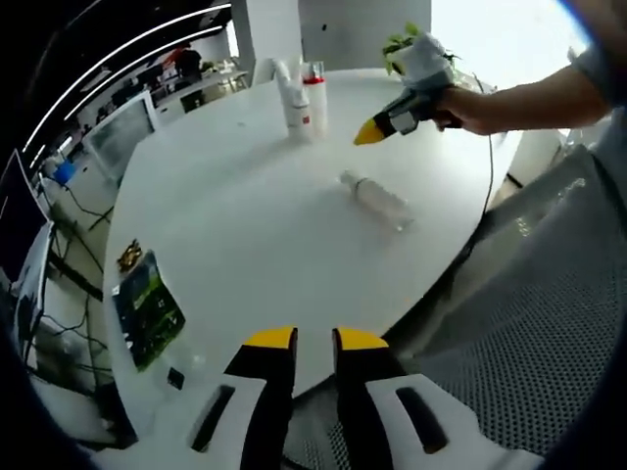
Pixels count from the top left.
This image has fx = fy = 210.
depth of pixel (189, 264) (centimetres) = 23.7
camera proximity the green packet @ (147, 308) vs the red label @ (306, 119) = green packet
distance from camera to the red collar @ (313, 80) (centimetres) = 31.8
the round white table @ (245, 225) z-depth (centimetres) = 27.0
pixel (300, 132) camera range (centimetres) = 37.2
